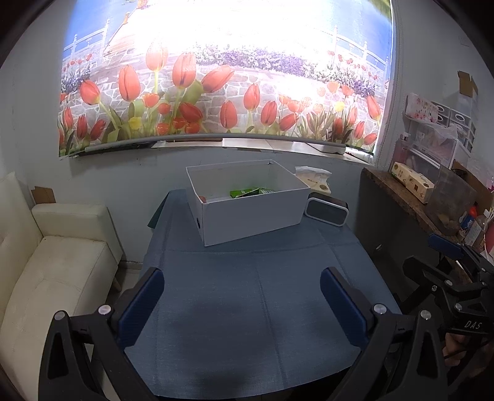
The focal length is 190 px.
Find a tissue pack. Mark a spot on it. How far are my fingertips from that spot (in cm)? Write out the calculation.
Where the fingertips would meet: at (243, 262), depth ~ 13.1 cm
Tissue pack: at (315, 179), depth ~ 58.8 cm
Ahead = object depth - fingertip depth = 58.8 - 13.1 = 45.7 cm
Right of the fingertips ~ 23.5 cm
Down from the fingertips ~ -14.6 cm
Distance = sqrt(ahead**2 + right**2 + down**2) = sqrt(45.7**2 + 23.5**2 + (-14.6)**2) = 53.4 cm
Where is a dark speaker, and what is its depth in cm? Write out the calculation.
Position in the image: (328, 210)
Opposite edges: (322, 221), (331, 196)
Size in pixels = sqrt((331 - 322)**2 + (221 - 196)**2) = 27 px
Physical size ~ 8.0 cm
Distance = focal length * physical size / size in pixels = 190 * 8.0 / 27 = 56.3 cm
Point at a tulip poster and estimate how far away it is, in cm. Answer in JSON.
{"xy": [216, 77], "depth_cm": 49.9}
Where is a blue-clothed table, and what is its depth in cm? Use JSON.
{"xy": [247, 301], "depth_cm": 32.7}
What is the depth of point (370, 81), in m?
0.546
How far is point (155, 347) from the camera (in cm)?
22.8
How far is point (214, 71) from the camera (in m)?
0.483
